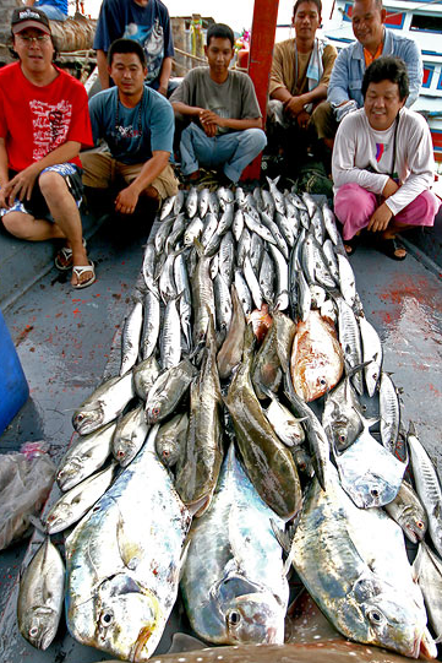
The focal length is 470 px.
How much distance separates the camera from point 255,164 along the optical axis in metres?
5.85

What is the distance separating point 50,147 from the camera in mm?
4040

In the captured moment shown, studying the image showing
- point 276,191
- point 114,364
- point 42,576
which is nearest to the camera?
point 42,576

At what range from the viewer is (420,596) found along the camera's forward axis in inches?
61.2

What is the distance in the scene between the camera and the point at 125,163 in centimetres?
492

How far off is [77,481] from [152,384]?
72 cm

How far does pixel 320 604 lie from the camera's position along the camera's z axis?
60.6 inches

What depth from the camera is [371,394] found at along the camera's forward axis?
2671 mm

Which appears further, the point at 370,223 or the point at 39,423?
the point at 370,223

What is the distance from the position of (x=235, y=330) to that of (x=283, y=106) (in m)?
4.54

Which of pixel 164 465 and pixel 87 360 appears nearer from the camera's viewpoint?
pixel 164 465

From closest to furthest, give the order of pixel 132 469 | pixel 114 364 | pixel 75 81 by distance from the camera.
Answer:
pixel 132 469 → pixel 114 364 → pixel 75 81

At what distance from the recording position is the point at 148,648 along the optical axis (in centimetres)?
139

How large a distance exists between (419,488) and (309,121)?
17.4 ft

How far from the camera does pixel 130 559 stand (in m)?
1.63

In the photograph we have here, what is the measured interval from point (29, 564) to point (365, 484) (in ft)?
4.47

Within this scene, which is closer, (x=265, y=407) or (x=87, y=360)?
(x=265, y=407)

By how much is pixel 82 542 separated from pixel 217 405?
93 cm

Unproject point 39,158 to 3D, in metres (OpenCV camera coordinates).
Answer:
(-1.51, -1.43, 4.04)

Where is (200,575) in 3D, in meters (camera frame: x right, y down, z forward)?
(-0.07, 0.85, 1.60)

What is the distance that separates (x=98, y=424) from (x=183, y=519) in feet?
2.55

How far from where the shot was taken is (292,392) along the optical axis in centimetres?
254

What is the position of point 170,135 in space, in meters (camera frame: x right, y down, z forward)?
(-0.47, -1.82, 4.52)
